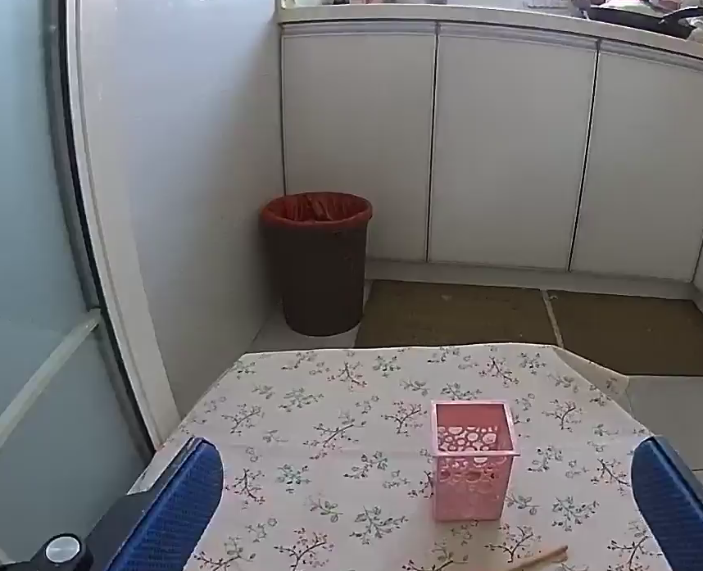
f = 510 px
### quick q: point [519, 303] under 3000 mm from the cam? Reply YES or NO.
YES

### quick q: point [87, 58] under 220 mm from the cam? Reply YES or NO.
NO

### quick q: point [462, 146] under 570 mm from the cam? Reply YES or NO.
NO

### quick q: point [111, 290] under 1000 mm from the cam? Reply YES or NO.
YES

